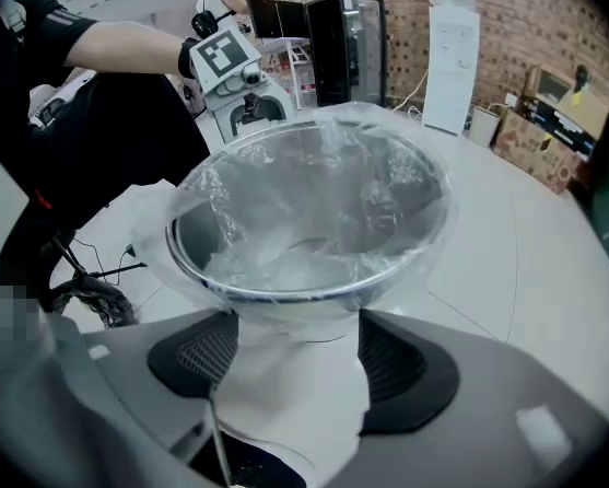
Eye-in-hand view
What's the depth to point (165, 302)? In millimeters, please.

Around 390 mm.

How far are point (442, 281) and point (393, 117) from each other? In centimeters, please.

Looks like 130.5 cm.

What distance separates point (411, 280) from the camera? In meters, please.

0.342 m.

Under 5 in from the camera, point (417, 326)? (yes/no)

Yes.

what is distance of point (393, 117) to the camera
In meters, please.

Point (393, 117) sits about 0.986 m away.

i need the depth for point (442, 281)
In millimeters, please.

Roughly 324 mm.

